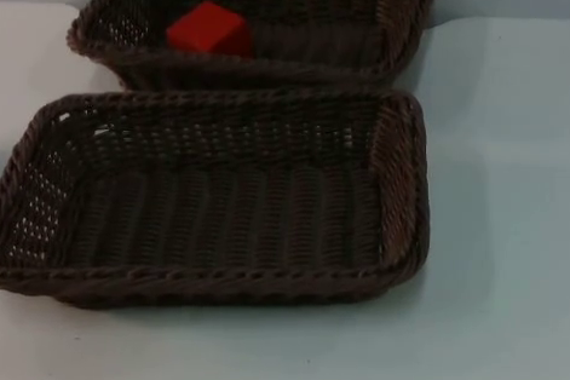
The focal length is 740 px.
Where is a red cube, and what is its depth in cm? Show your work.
Location: (212, 29)
Edge pixels: (171, 24), (250, 31)
Size in the image = sqrt((250 - 171)**2 + (31 - 24)**2) = 79 px
Physical size ~ 6.5 cm
Depth = focal length * physical size / size in the image = 740 * 6.5 / 79 = 60.9 cm
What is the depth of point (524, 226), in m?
0.541
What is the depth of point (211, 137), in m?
0.574
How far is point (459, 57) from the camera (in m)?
0.687
